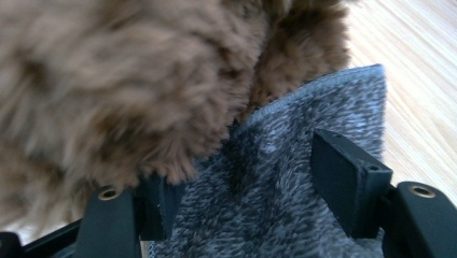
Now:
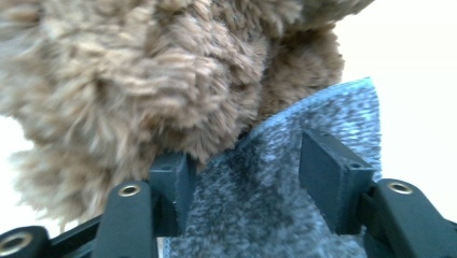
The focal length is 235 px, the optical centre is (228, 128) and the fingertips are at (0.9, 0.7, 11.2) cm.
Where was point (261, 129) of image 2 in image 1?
[260, 116]
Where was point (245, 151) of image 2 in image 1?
[240, 138]
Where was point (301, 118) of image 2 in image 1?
[304, 106]
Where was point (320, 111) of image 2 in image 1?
[326, 99]
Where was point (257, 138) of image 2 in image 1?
[255, 126]
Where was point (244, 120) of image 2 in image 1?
[237, 108]
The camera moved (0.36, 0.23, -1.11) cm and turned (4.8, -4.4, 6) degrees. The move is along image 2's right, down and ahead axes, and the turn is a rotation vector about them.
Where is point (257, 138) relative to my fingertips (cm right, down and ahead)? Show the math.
Same point in image 1: (255, 126)
Lens distortion: small, but the shift is too small to rely on once the turn is undone
Depth by eye: about 11.5 cm
Right of the camera = (x - centre x) * depth / focal length = (257 - 228) * 11.5 / 235 = 1.4 cm
Down from the camera = (y - centre y) * depth / focal length = (138 - 128) * 11.5 / 235 = 0.5 cm
From the fingertips = (right, down, depth) - fingertips = (1.4, 0.5, 11.5) - (0.9, 0.7, 11.2) = (0.5, -0.2, 0.3) cm
Would closing now pinch that exact spot? yes
